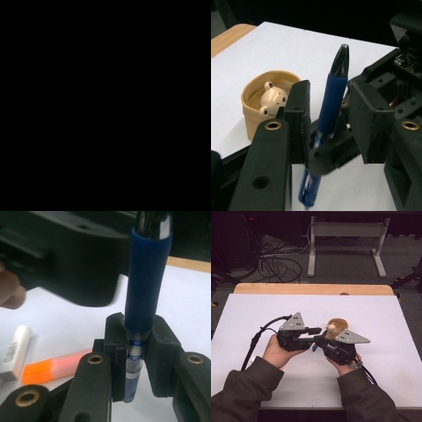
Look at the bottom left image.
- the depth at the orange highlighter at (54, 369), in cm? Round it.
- 22 centimetres
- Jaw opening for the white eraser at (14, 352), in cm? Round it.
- 2 centimetres
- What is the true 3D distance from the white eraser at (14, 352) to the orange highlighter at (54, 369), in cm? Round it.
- 7 centimetres
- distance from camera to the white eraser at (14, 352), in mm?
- 251 millimetres
